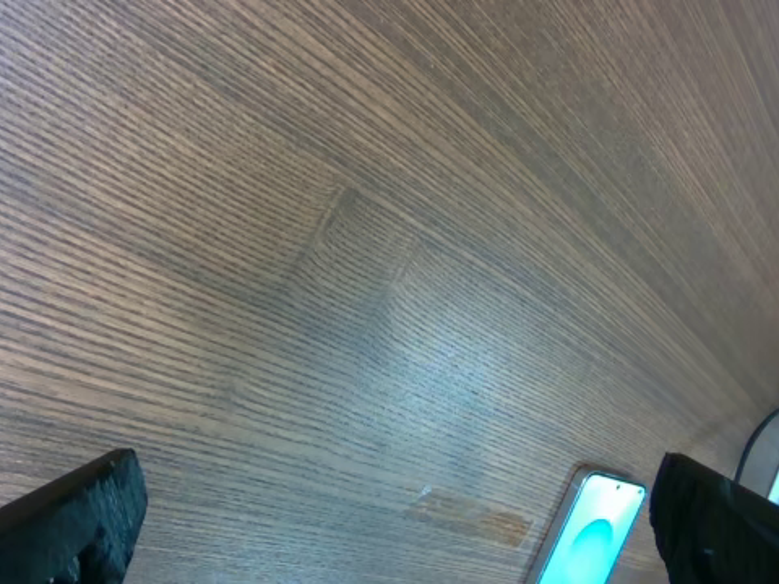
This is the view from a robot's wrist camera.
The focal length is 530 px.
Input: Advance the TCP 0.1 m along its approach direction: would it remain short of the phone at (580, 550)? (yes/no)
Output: yes
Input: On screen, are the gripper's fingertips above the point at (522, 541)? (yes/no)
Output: yes
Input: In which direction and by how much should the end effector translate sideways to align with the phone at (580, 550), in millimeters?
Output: 99 mm right
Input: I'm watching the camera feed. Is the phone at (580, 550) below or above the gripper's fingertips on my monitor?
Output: below
